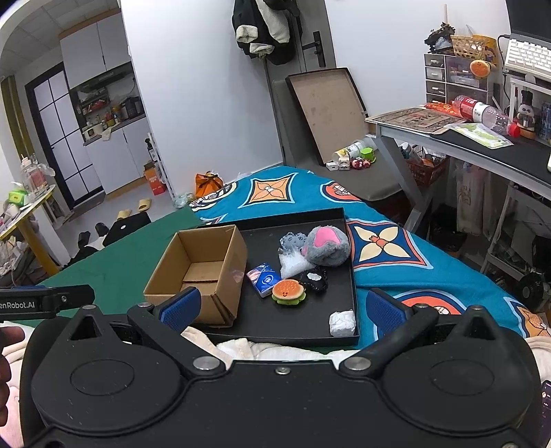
please estimate depth for the small grey plush near (292, 240)
A) 22.4in
B) 10.9in
Answer: A) 22.4in
please estimate depth for the white wad near (342, 323)
A) 25.5in
B) 14.6in
C) 77.6in
D) 44.5in
Answer: B) 14.6in
please estimate depth for the black tray near (303, 327)
A) 77.9in
B) 16.1in
C) 35.4in
D) 171.4in
Answer: B) 16.1in
please estimate depth for the empty cardboard box near (200, 272)
A) 45.2in
B) 31.3in
C) 21.7in
Answer: C) 21.7in
please estimate depth for the blue tissue pack near (264, 278)
A) 19.2in
B) 41.9in
C) 91.1in
D) 8.8in
Answer: A) 19.2in
please estimate depth for the point at (161, 28)
A) 15.7in
B) 44.2in
C) 74.3in
D) 26.3in
Answer: B) 44.2in
Estimate the camera's range to the burger toy near (288, 291).
A) 17.5in
B) 8.5in
C) 4.1in
D) 2.0in
Answer: A) 17.5in
How much more distant than the point at (107, 305) is the point at (160, 52)?
A) 39.4in
B) 26.6in
Answer: B) 26.6in
